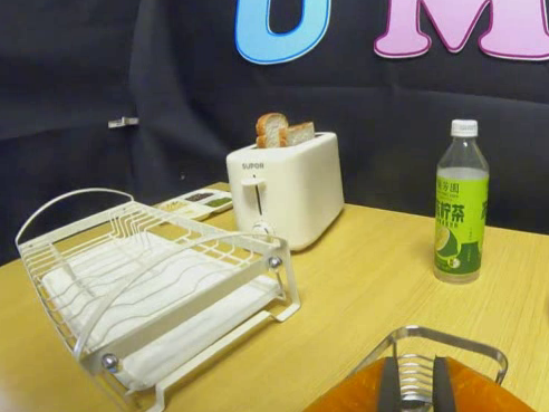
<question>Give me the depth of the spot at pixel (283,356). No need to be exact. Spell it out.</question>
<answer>Thirty-three centimetres.</answer>
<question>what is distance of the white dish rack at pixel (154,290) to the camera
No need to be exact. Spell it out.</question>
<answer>Forty-seven centimetres.</answer>
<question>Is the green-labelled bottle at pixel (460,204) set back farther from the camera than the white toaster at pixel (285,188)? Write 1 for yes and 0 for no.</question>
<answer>0</answer>
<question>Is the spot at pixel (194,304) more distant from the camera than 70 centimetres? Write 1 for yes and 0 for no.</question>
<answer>0</answer>
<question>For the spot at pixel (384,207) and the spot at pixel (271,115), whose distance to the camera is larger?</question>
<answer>The spot at pixel (384,207).</answer>
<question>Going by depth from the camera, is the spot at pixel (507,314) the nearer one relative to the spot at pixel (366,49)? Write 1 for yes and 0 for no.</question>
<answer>1</answer>
